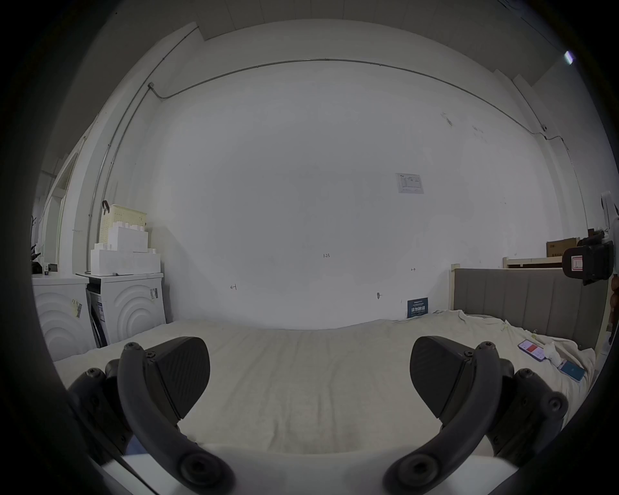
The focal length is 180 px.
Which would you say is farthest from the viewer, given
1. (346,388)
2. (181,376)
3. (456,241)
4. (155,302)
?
(456,241)

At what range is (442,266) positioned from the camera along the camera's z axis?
1124 millimetres

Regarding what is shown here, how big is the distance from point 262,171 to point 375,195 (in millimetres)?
818

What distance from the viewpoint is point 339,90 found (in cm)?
126.9

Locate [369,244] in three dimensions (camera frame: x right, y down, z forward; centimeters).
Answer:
(39.5, -2.6, 116.2)

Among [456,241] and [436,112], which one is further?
[436,112]

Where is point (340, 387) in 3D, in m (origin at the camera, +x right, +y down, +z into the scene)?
(0.097, 0.442, 0.463)

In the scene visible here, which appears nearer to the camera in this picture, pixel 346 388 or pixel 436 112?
pixel 346 388

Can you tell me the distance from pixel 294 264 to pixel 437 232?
3.521 ft

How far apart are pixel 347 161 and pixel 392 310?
43.13 inches

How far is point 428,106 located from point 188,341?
2297mm

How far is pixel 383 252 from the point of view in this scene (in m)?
1.154

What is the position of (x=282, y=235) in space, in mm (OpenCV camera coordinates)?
(-180, -83, 1188)

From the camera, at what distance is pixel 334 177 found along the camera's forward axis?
3.949ft

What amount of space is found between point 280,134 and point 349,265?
3.665ft

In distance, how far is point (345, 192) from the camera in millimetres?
1194

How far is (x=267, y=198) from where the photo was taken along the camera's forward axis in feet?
3.973

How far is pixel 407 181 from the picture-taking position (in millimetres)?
1186

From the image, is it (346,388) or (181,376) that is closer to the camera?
(181,376)

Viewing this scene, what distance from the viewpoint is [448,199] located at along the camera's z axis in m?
1.161

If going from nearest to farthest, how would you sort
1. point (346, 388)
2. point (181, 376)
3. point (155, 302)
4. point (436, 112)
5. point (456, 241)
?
point (181, 376) < point (346, 388) < point (155, 302) < point (456, 241) < point (436, 112)

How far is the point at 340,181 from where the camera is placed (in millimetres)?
1200

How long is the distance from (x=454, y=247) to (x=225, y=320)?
1796 millimetres
